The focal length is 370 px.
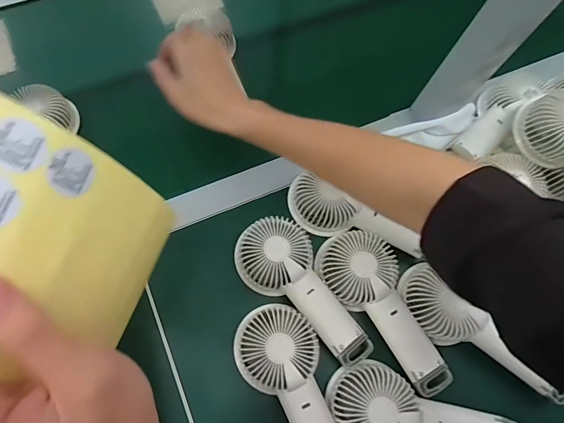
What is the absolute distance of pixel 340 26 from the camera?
0.780 m

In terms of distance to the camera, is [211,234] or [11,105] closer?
[11,105]

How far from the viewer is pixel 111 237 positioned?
0.633 ft

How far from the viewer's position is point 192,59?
39.7 cm

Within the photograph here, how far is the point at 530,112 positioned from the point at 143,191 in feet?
1.505

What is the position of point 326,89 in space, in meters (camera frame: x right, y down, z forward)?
(0.102, -0.288, 0.878)

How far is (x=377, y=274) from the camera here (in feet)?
1.324

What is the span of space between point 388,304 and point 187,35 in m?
0.370

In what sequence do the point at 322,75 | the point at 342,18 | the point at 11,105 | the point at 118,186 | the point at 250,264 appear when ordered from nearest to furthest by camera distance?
the point at 11,105 < the point at 118,186 < the point at 250,264 < the point at 342,18 < the point at 322,75

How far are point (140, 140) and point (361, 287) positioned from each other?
32.7 centimetres

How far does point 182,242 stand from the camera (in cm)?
42.6

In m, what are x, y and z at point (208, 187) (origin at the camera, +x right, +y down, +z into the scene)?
(-0.096, -0.031, 0.469)

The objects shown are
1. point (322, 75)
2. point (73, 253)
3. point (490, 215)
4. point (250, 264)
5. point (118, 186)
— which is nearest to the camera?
point (73, 253)

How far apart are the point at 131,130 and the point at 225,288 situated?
240mm

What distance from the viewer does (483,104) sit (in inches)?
20.72

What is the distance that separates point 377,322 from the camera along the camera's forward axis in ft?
1.325

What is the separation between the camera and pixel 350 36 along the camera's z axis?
785 millimetres

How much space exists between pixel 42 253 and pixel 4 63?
51.6 cm

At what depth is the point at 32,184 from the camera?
15.0 centimetres

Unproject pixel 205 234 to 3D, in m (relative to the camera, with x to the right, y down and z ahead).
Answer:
(-0.094, 0.028, 0.439)

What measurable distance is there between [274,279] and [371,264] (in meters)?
0.105

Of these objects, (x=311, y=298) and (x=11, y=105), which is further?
(x=311, y=298)
